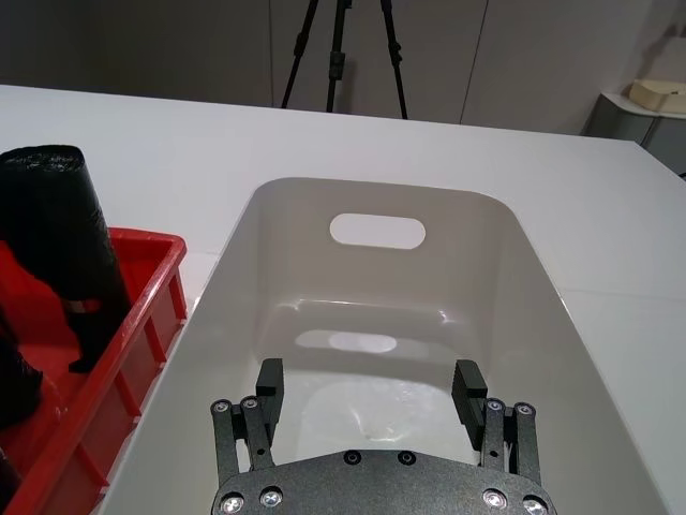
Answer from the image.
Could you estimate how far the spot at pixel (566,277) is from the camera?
Seen from the camera, the spot at pixel (566,277) lies at a depth of 46.7 centimetres.
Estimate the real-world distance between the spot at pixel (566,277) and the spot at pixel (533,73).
In the real scene, the spot at pixel (566,277) and the spot at pixel (533,73) are separated by 168.8 centimetres, point to point.
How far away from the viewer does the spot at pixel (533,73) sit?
The depth at the spot at pixel (533,73) is 181.9 centimetres.
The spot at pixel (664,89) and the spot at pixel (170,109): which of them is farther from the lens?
Of the spot at pixel (664,89) and the spot at pixel (170,109), the camera is farther from the spot at pixel (664,89).
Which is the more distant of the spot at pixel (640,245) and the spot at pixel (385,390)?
Of the spot at pixel (640,245) and the spot at pixel (385,390), the one with the larger depth is the spot at pixel (640,245).
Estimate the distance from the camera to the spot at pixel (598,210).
The image puts the spot at pixel (598,210) at a depth of 59.9 centimetres.
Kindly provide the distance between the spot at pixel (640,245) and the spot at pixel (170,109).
The vector from the spot at pixel (640,245) to the spot at pixel (170,109) has a length of 77.5 centimetres.
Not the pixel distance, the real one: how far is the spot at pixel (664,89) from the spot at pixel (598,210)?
The estimated distance from the spot at pixel (598,210) to the spot at pixel (664,89) is 165.5 centimetres.
